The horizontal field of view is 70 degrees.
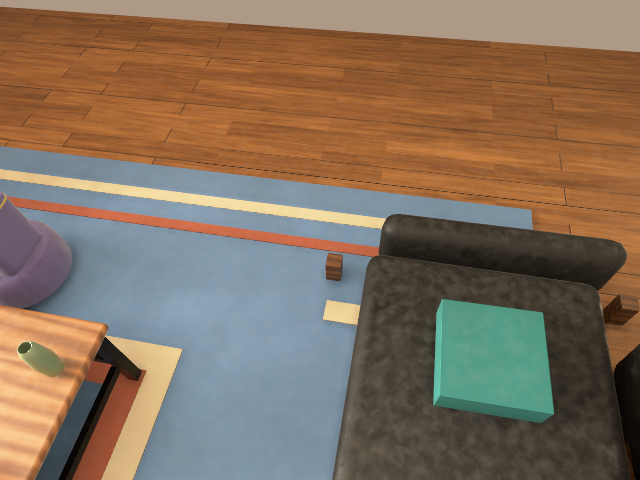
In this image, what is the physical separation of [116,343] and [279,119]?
1.656 meters

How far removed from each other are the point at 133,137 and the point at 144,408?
1738 mm

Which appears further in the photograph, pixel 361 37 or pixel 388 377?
pixel 361 37

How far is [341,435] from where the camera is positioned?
1.569 meters

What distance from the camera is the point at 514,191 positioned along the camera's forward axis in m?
2.513

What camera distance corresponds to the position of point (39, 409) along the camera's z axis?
4.783 feet

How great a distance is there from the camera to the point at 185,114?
2.996 m

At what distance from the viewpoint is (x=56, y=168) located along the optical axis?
2736 mm

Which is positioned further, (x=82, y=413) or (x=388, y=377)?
(x=82, y=413)

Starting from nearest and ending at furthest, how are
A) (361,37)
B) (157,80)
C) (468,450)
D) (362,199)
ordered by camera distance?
(468,450) → (362,199) → (157,80) → (361,37)

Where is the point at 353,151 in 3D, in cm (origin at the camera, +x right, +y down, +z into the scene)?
(20.1, -53.2, 273.9)

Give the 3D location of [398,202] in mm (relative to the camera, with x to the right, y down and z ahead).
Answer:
(428, -204, 2483)

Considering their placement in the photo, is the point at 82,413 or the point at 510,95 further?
the point at 510,95

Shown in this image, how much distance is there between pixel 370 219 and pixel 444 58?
1.568m

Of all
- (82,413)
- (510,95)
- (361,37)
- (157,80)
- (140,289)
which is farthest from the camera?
(361,37)

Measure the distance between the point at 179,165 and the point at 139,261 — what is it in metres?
0.694

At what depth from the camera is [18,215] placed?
2026mm

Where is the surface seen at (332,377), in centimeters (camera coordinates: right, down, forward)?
(5.3, 58.6, 194.1)

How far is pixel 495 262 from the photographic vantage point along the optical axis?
78.09 inches

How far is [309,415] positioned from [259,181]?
132.9 centimetres

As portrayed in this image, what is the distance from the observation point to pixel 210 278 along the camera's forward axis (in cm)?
224.6

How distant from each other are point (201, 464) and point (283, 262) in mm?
958

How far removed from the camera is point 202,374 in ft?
6.464
